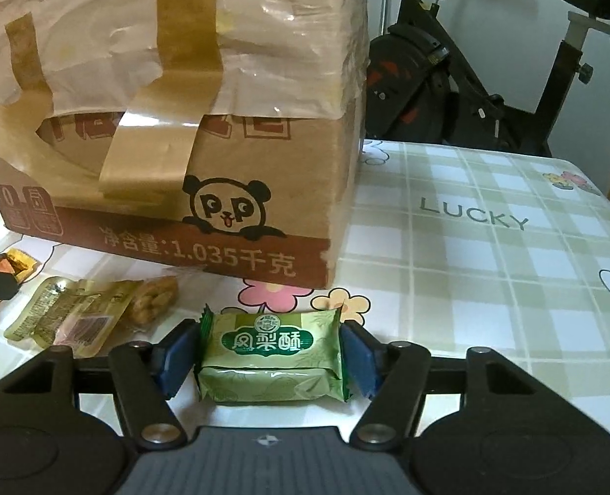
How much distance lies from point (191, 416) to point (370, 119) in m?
1.398

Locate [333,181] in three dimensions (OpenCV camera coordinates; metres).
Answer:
(0.012, -0.029, 0.158)

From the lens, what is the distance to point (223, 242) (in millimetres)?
192

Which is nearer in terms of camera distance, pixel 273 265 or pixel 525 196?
pixel 273 265

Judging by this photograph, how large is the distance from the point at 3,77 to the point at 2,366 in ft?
0.578

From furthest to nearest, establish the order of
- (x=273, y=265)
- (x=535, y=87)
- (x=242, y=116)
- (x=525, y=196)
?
(x=535, y=87) → (x=525, y=196) → (x=273, y=265) → (x=242, y=116)

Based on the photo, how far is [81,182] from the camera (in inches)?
4.48

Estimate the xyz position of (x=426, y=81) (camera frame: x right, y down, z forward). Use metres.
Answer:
(0.412, -0.542, 1.080)

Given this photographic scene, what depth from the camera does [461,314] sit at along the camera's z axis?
184 millimetres

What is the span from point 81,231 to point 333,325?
186mm

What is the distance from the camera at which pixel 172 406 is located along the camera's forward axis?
13.8 cm

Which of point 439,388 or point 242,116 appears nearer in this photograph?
point 439,388

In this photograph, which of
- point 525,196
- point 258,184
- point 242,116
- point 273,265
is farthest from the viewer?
point 525,196

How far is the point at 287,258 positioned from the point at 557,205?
261mm

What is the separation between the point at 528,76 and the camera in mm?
978

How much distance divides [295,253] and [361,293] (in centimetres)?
4.4

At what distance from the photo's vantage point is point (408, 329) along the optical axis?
0.178m

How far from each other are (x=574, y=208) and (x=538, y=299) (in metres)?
0.156

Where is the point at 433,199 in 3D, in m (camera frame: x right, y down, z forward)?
(0.104, -0.038, 0.282)

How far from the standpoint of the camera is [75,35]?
0.427 feet

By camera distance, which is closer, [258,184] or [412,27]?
[258,184]

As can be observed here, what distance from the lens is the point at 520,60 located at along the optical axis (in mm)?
975

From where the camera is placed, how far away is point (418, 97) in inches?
44.97
